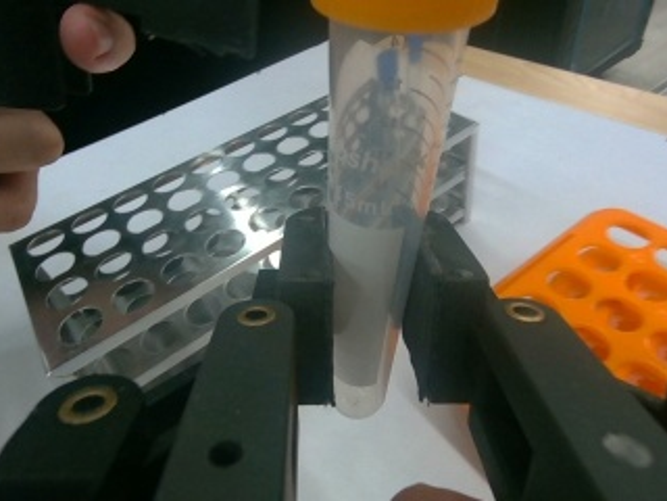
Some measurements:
Need depth of the spot at (x=46, y=253) from the camera. Reply in plain English.

223 mm, roughly.

Depth difference? the metal rack at (x=203, y=251) vs. the tube at (x=380, y=209). Reply in plain English.

I'd say 139 mm.

How far does the camera sit from the spot at (x=149, y=174)? Reply in plain English.

Estimated at 401 mm.

